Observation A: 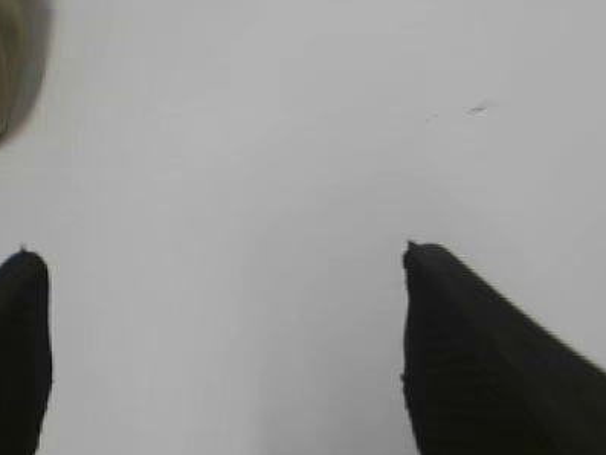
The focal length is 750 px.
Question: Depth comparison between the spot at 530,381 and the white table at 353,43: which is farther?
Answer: white table at 353,43

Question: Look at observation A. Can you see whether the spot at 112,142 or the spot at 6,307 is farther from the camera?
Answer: spot at 112,142

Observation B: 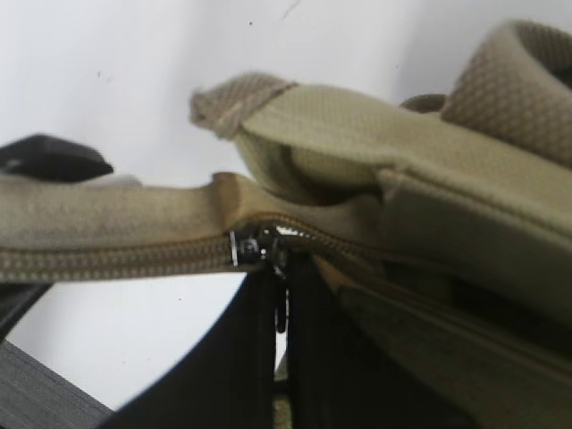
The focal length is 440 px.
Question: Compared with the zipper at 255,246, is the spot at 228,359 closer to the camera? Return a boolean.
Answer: true

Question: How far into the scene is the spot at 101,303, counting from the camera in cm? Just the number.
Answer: 35.8

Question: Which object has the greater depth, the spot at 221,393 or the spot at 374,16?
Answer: spot at 374,16

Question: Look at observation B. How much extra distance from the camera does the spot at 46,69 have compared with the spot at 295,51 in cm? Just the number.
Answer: 7.0

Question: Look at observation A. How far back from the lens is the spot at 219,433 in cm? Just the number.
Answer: 32.7

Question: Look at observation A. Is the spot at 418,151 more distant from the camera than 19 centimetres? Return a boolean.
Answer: true

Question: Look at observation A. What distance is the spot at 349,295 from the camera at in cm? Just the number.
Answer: 35.3

